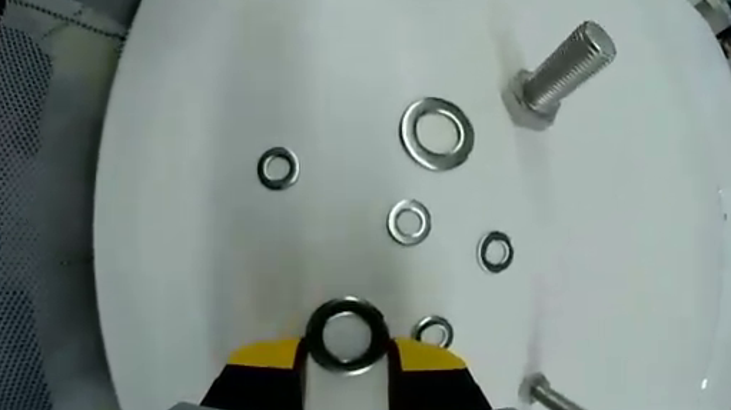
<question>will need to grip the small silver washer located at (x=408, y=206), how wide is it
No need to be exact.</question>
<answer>Around 19 mm.</answer>
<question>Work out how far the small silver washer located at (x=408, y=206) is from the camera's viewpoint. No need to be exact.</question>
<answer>Around 128 mm.</answer>
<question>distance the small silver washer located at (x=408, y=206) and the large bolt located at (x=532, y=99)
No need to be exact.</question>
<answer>Around 82 mm.</answer>
